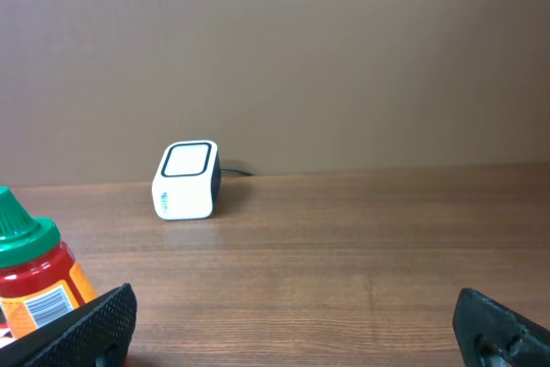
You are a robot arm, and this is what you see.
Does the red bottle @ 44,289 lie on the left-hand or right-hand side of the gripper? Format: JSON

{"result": "left"}

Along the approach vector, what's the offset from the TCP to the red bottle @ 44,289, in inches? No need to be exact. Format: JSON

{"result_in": 3}

